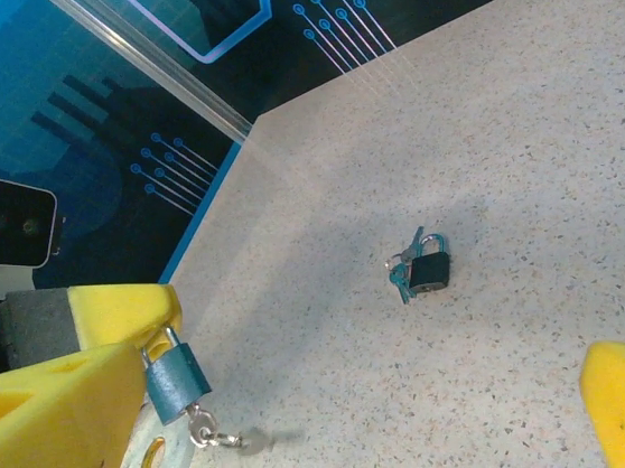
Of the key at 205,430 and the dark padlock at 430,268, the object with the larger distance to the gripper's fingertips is the dark padlock.
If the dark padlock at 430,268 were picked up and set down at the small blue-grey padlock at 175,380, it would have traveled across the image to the left.
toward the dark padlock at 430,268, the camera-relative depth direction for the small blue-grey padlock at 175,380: farther
